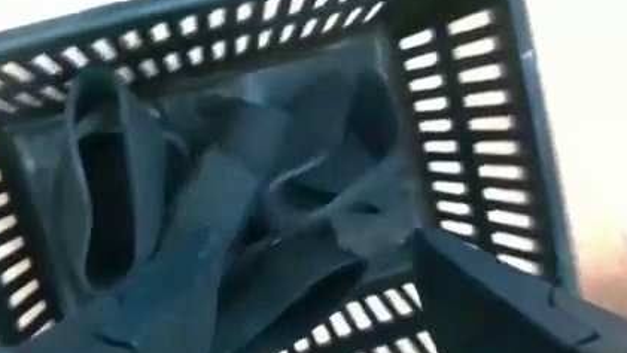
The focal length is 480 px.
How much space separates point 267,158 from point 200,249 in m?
0.06

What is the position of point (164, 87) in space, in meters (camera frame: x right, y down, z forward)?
(-0.046, -0.027, 0.144)

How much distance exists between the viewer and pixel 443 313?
93 mm

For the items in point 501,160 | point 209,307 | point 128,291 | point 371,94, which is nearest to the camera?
point 128,291

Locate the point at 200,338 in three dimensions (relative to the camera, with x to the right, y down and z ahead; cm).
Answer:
(-2.1, 3.0, 8.8)

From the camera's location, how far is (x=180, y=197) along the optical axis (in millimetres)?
130

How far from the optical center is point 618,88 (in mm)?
194

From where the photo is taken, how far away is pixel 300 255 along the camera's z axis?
148 millimetres

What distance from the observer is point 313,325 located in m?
0.15

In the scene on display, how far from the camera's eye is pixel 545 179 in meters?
0.12

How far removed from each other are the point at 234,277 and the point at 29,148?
74mm

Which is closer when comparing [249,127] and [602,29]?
[249,127]

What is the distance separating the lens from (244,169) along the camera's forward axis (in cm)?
13.7

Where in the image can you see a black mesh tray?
[481,118]

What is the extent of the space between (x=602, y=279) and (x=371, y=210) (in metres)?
0.11

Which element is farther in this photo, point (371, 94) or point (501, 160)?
point (371, 94)

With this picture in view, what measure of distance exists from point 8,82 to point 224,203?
0.06 meters

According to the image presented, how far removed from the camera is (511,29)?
0.12 m
